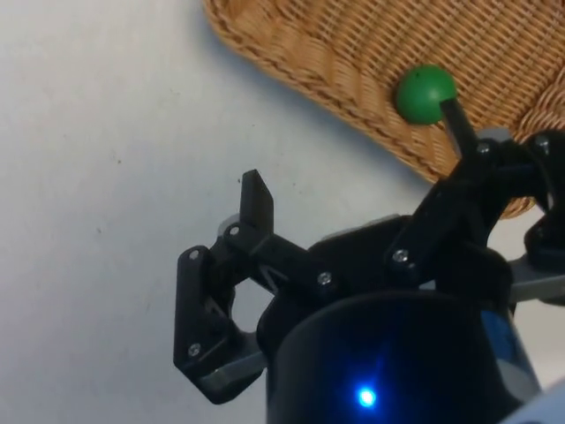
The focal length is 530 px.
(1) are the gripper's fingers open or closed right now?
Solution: the gripper's fingers are spread wide open.
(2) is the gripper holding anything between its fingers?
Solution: no, there's nothing between its fingers.
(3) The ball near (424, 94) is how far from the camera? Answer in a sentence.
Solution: The photo places the ball near (424, 94) at a depth of 15 inches.
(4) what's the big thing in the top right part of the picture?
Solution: it's a tan woven wicker basket.
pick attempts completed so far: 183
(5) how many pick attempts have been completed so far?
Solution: 183 pick attempts
